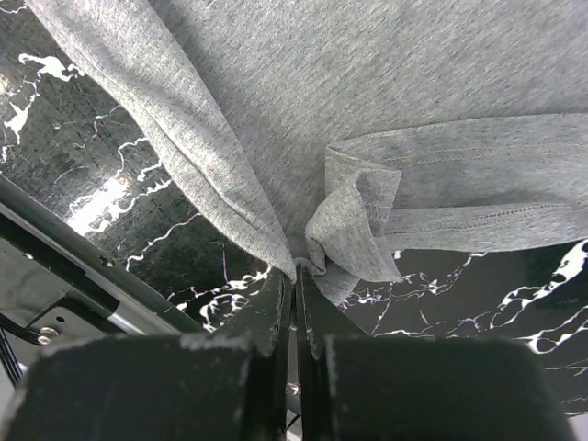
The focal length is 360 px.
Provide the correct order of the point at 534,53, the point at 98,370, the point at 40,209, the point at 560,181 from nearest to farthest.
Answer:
the point at 98,370 < the point at 534,53 < the point at 560,181 < the point at 40,209

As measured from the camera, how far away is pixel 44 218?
23.4 cm

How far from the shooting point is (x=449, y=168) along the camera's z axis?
0.597 ft

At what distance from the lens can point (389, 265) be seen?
180 millimetres

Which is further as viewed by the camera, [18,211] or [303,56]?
[18,211]

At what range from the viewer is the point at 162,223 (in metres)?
0.218

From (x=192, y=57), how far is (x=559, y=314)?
27.4 cm

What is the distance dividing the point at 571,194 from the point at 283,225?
0.152m

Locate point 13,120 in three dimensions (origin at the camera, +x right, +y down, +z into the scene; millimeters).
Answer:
(-148, -54, 186)

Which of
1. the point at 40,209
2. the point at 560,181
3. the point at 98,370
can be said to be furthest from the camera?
the point at 40,209

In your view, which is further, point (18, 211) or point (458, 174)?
point (18, 211)

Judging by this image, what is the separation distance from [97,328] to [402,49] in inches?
10.60

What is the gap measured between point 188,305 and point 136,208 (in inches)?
3.29

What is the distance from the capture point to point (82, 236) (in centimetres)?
24.4

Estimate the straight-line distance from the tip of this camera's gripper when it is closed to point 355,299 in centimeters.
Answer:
10.8

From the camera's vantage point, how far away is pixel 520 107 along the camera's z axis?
0.166 m

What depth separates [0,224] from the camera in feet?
0.746

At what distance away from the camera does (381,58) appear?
158mm

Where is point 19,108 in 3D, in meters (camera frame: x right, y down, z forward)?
(-0.142, -0.059, 0.182)

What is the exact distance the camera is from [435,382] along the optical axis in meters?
0.030

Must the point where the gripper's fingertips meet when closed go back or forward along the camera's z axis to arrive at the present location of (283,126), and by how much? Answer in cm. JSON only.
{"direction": "forward", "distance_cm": 2.9}

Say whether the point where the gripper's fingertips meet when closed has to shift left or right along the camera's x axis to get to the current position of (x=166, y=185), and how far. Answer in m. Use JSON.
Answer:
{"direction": "left", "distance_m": 0.072}

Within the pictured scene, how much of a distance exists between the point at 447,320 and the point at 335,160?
5.81 inches

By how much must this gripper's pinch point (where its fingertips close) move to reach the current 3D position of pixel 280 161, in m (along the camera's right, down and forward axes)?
(-0.007, -0.053, 0.040)

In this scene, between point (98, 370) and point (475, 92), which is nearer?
point (98, 370)

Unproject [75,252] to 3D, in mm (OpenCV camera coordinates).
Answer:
(-160, 20, 256)
